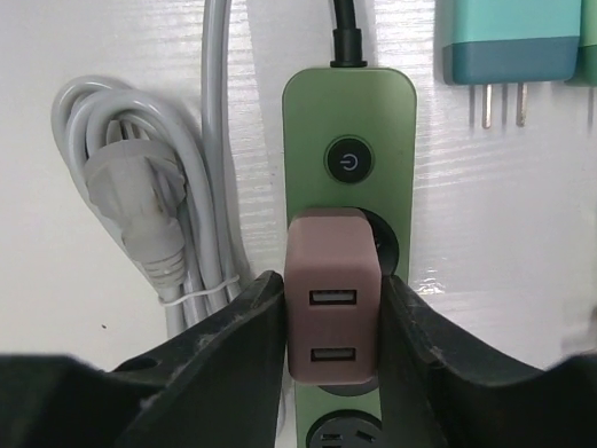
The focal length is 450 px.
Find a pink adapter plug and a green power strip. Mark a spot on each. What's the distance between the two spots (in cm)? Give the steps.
Pink adapter plug: pixel (332, 265), depth: about 11.7 cm
Green power strip: pixel (347, 117), depth: about 15.1 cm
Difference in the image plane: about 4.7 cm
Depth difference = 15.1 - 11.7 = 3.4 cm
Distance = sqrt(difference in the image plane^2 + depth difference^2) = sqrt(4.7^2 + 3.4^2) = 5.8 cm
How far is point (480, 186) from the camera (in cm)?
18.7
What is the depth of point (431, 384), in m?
0.065
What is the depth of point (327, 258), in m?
0.118
